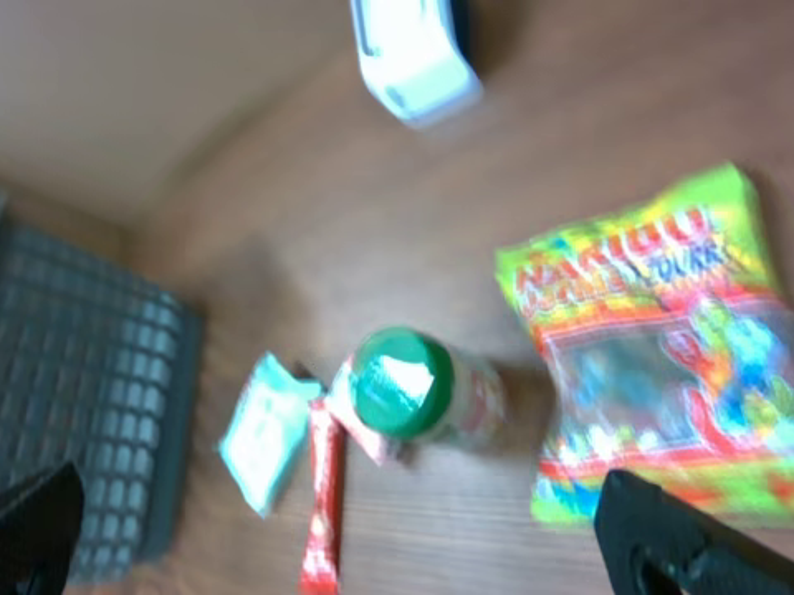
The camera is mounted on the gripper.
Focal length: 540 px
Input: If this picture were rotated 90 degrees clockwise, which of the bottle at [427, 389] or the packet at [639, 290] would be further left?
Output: the bottle
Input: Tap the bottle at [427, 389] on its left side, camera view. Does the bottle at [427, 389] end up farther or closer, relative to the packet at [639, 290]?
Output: closer
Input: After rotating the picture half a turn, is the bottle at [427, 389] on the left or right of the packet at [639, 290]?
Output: right
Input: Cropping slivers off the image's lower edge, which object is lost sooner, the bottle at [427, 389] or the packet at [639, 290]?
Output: the bottle
